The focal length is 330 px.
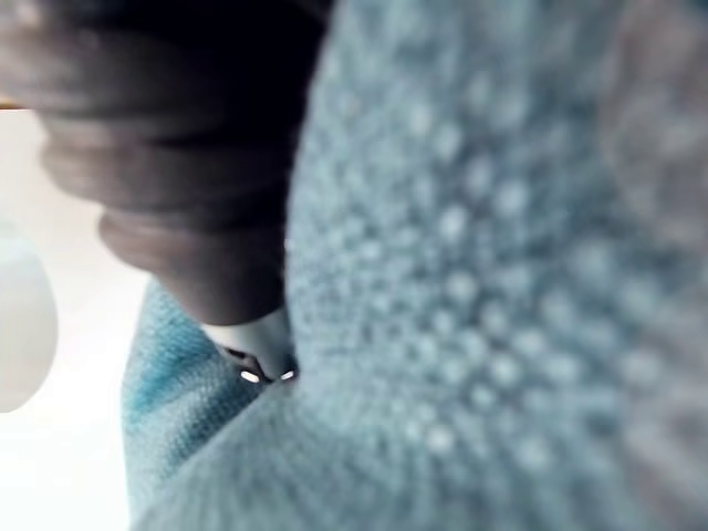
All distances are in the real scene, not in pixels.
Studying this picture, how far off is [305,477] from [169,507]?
28 mm

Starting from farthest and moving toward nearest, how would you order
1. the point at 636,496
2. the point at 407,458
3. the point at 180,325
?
the point at 180,325
the point at 407,458
the point at 636,496

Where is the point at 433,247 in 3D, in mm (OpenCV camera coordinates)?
(16, -6, 62)

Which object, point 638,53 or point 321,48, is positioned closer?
point 638,53

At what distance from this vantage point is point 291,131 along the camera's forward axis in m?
0.062

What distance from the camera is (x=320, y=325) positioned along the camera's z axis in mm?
80

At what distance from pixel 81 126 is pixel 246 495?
7.9 cm

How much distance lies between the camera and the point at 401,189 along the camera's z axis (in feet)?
0.211

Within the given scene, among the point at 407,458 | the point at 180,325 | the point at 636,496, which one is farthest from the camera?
the point at 180,325

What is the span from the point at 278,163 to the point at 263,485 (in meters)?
0.067

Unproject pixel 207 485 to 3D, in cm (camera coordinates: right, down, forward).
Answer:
(-3.2, 4.8, 7.7)

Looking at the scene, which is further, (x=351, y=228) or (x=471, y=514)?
(x=351, y=228)

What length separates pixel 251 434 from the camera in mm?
86

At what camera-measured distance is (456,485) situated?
56mm

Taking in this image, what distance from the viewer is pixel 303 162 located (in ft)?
0.235

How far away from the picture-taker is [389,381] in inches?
2.69

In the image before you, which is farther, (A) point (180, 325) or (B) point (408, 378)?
(A) point (180, 325)

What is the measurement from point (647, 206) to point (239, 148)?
0.063 meters

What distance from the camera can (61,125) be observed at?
0.200 ft

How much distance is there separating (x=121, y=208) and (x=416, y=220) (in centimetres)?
6.6

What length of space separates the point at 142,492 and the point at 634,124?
12.4cm

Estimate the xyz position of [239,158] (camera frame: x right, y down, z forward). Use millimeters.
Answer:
(-20, -22, 62)

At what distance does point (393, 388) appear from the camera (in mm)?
68
